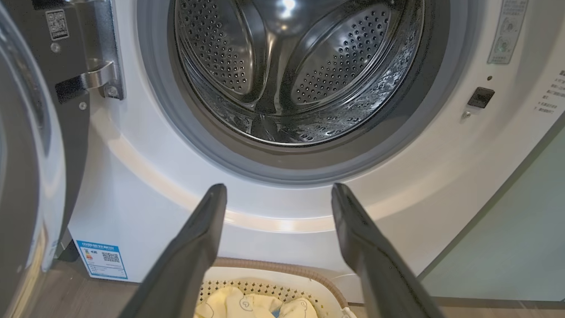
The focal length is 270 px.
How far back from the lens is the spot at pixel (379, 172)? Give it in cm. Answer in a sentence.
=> As far as I can tell, the spot at pixel (379, 172) is 35.2 centimeters from the camera.
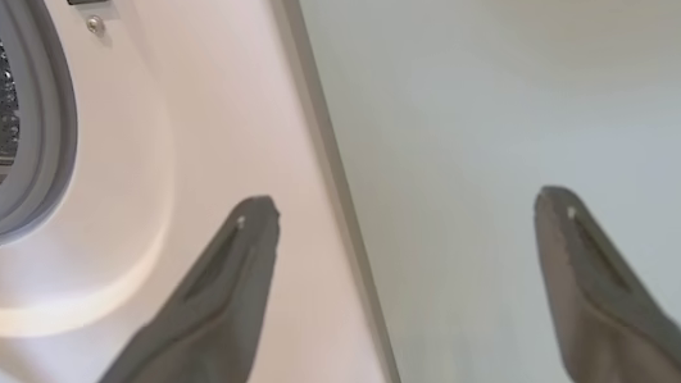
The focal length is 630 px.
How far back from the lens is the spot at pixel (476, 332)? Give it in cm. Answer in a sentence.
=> As far as I can tell, the spot at pixel (476, 332) is 35.9 centimeters from the camera.
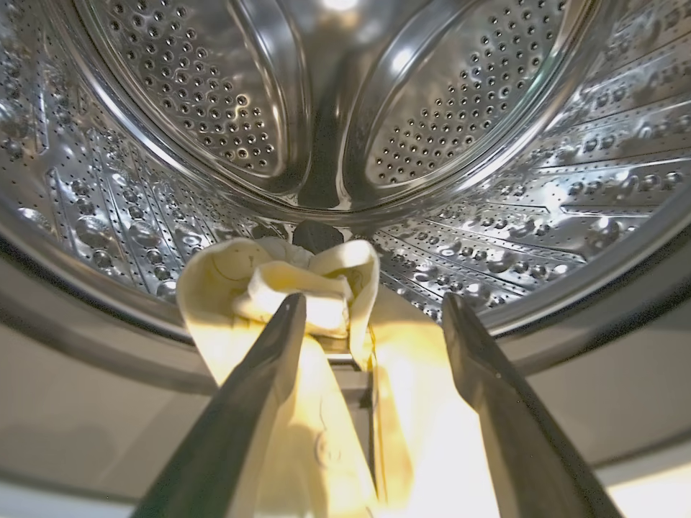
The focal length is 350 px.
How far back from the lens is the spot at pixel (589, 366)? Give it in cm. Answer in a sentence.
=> As far as I can tell, the spot at pixel (589, 366) is 15.0 centimeters from the camera.
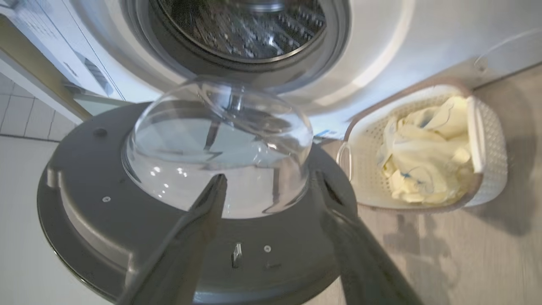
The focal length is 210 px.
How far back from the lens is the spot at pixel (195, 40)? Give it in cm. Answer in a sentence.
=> As far as I can tell, the spot at pixel (195, 40) is 37.9 centimeters from the camera.
